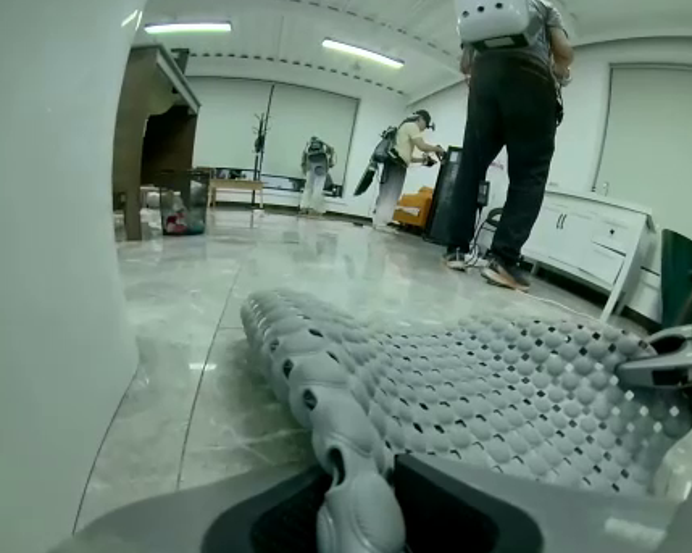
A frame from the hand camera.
Looking at this photo, what's the depth of the point at 270,179?
A. 419.8 cm B. 872.5 cm C. 97.2 cm D. 202.0 cm
=> A. 419.8 cm
Looking at this photo, what's the depth of the point at 263,411?
A. 9.3 cm B. 17.5 cm
=> B. 17.5 cm
Looking at this photo, what's the depth of the point at 455,268?
A. 232.8 cm B. 509.3 cm C. 106.4 cm
=> C. 106.4 cm
Looking at this photo, what's the depth of the point at 228,373?
A. 21.4 cm B. 12.8 cm C. 35.8 cm
=> A. 21.4 cm
Looking at this photo, what's the depth of the point at 404,215?
A. 317.9 cm B. 196.7 cm
=> A. 317.9 cm
Looking at this photo, what's the depth of the point at 241,342?
A. 52.7 cm B. 103.2 cm C. 26.9 cm D. 13.7 cm
=> C. 26.9 cm
Length of the straight line joining the point at 270,179 and the point at 404,215?
A. 150.0 cm B. 246.5 cm
=> B. 246.5 cm
